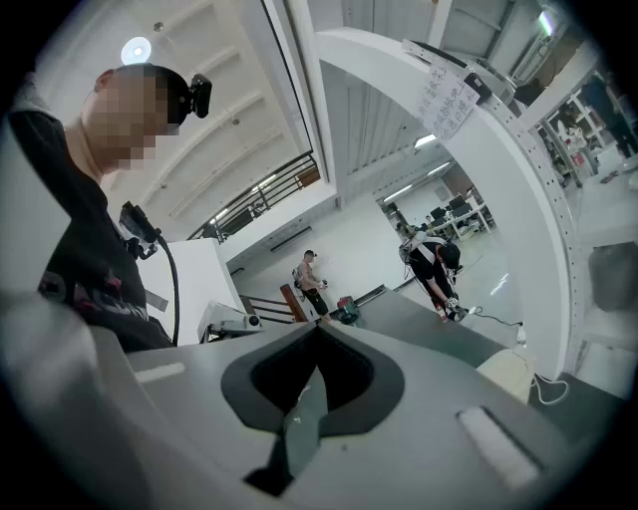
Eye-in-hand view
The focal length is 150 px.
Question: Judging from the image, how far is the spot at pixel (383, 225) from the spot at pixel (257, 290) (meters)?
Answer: 3.956 meters

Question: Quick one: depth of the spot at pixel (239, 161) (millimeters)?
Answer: 4543 millimeters

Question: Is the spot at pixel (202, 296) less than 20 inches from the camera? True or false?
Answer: false

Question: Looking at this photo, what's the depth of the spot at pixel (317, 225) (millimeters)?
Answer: 4127 millimeters

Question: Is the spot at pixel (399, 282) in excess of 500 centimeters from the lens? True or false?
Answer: false

